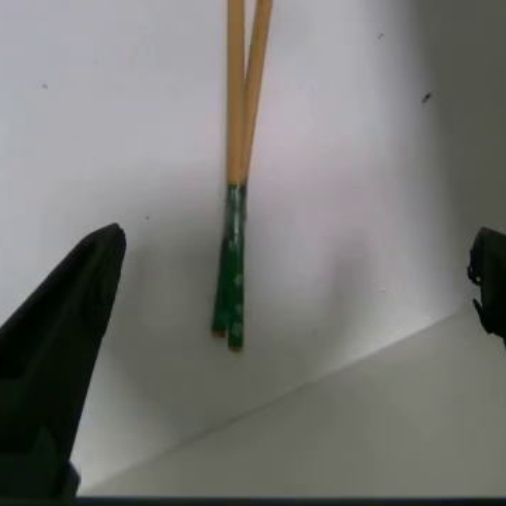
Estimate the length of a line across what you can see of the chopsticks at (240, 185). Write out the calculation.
True size ≈ 13.3 cm
Edges: (234, 350), (246, 62)
Size in pixels = √((246 - 234)² + (350 - 62)²) = 288 px
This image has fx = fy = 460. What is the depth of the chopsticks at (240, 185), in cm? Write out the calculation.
Distance = focal length · true size / size in pixels = 460 · 13.3 / 288 = 21.2 cm
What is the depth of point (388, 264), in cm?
24.1
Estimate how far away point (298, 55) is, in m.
0.214
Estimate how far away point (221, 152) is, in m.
0.207
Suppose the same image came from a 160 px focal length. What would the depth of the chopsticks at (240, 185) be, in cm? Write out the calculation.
Distance = focal length · true size / size in pixels = 160 · 13.3 / 288 = 7.4 cm
